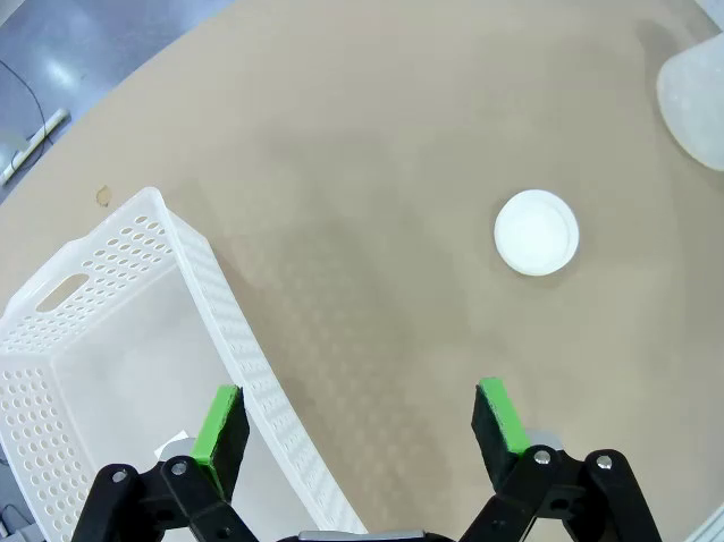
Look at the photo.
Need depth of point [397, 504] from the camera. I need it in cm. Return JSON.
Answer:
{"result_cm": 23.0}
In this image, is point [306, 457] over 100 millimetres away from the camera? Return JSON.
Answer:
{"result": true}
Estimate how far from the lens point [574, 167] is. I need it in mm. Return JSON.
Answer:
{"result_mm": 248}
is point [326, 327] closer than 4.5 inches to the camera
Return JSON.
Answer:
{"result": false}
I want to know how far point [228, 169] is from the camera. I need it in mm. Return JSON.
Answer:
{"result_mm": 272}
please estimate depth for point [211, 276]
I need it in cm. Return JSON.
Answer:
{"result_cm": 22.9}
